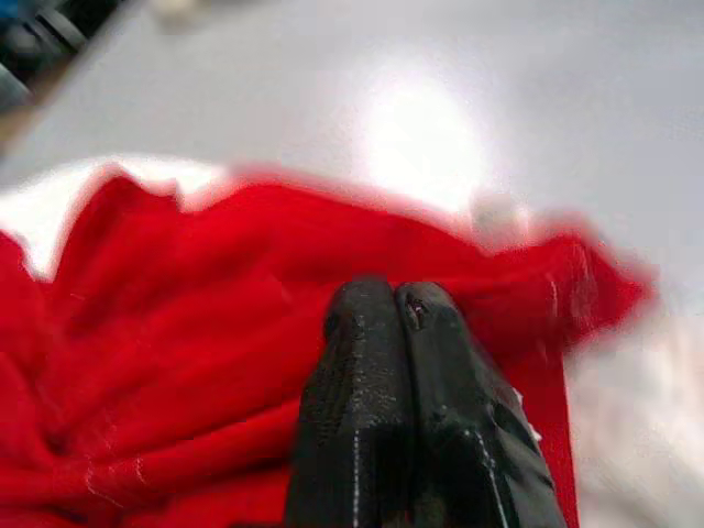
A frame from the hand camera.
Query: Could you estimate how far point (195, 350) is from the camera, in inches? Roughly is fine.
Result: 5 inches
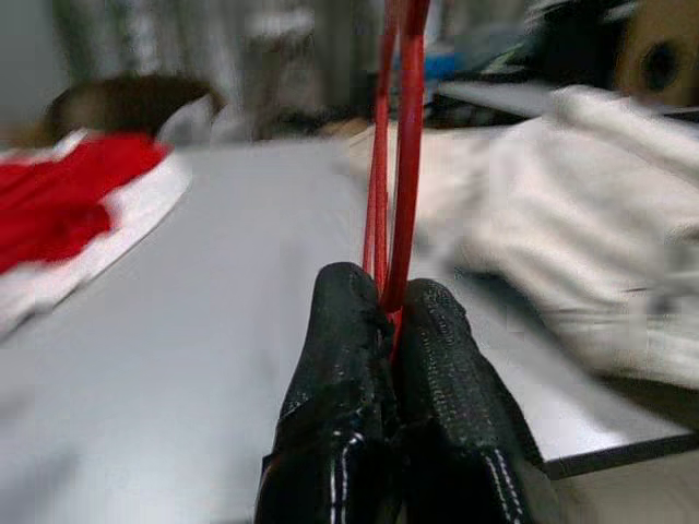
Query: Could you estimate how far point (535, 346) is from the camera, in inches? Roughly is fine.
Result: 11 inches
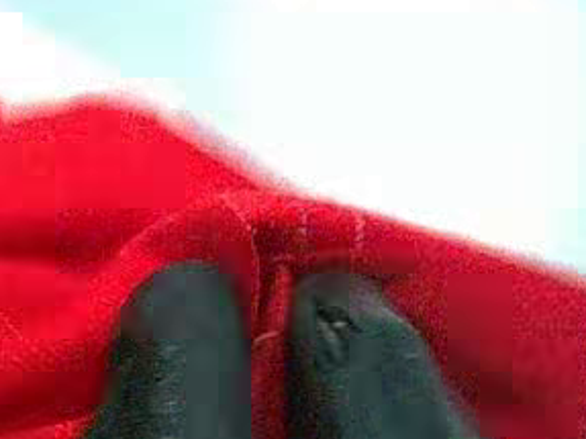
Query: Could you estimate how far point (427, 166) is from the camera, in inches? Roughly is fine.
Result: 9 inches
